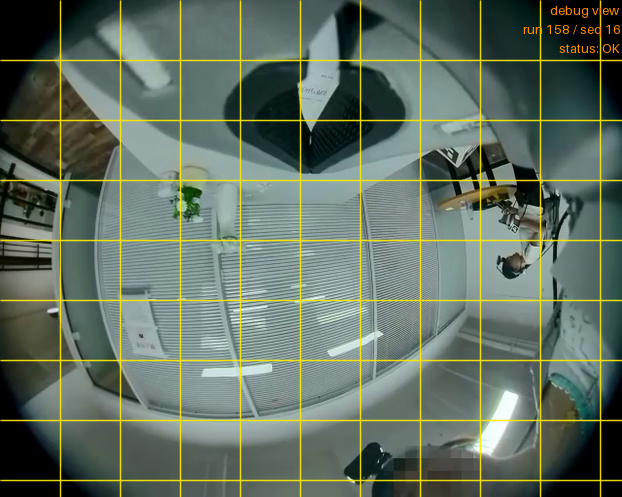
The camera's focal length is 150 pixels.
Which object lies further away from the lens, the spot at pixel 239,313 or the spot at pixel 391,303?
spot at pixel 391,303
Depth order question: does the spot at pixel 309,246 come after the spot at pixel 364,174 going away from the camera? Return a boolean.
true
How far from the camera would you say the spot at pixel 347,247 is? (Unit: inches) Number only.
42.9
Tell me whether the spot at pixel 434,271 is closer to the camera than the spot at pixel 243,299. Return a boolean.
false
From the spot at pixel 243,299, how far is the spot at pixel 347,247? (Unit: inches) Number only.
32.2
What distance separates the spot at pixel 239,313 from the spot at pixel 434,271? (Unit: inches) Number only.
79.3
